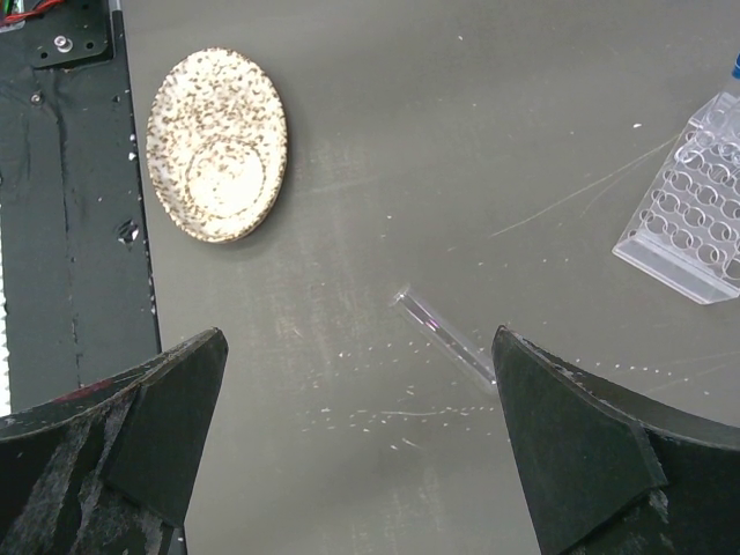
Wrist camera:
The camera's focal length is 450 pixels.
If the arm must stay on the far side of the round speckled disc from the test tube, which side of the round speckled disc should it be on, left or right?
left

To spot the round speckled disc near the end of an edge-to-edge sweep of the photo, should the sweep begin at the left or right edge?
right

